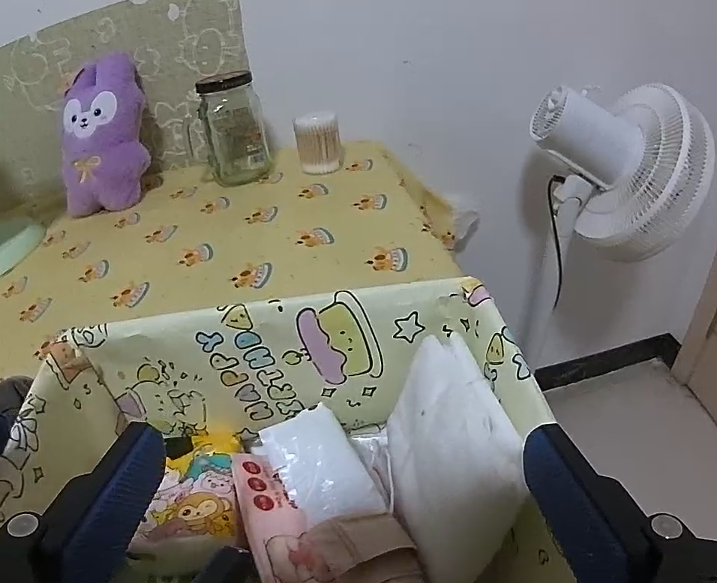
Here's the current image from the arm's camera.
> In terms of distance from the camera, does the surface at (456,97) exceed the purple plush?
yes
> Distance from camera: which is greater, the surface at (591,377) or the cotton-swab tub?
The surface at (591,377), by depth.
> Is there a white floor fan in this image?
yes
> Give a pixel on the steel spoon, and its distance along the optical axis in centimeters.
I can't tell, because I don't see any steel spoon.
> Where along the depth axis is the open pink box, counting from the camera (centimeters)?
There isn't an open pink box in this view.
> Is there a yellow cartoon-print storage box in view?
yes
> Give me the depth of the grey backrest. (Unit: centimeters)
I can't tell, because I don't see any grey backrest.
